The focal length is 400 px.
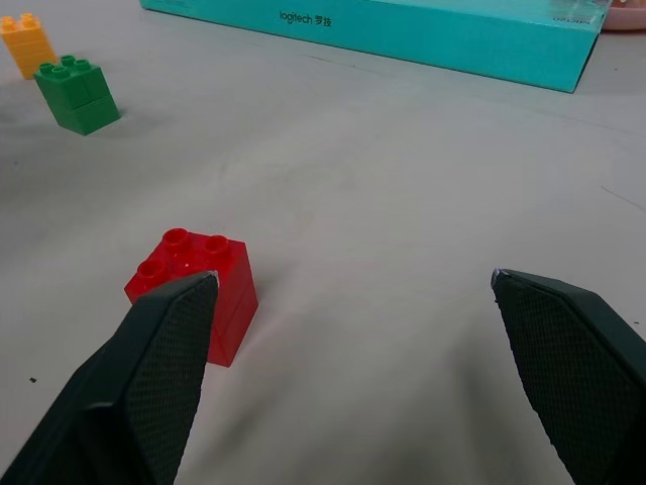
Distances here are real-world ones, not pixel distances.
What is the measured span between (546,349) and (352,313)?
84 mm

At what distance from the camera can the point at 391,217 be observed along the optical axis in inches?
7.83

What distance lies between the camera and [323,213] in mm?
203

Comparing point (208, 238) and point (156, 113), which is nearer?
point (208, 238)

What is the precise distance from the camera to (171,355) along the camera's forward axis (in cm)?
7.1

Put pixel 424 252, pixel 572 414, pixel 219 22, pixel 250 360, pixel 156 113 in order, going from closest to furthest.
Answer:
pixel 572 414
pixel 250 360
pixel 424 252
pixel 156 113
pixel 219 22

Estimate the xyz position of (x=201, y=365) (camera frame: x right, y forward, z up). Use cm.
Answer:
(-2.6, 8.8, -2.7)

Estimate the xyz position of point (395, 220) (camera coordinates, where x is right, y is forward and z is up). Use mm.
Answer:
(38, 197, 10)

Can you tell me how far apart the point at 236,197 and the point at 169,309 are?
0.150 meters

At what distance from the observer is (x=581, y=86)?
31.4 centimetres

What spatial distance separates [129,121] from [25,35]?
0.465 feet

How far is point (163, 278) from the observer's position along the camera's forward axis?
12.8 cm

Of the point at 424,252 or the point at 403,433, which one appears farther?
the point at 424,252

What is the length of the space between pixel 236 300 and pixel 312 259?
4.9 cm

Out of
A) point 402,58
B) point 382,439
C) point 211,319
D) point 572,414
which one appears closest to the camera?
point 572,414

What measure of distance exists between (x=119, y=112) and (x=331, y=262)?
22.1 centimetres

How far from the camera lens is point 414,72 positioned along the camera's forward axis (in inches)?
13.40

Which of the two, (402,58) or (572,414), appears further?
(402,58)

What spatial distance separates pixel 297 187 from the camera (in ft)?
0.725

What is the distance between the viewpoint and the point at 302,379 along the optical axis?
0.449ft

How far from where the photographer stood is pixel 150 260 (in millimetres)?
132

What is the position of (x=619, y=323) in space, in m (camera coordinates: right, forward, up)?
(0.052, 0.068, -0.014)

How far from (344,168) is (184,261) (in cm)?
12.5
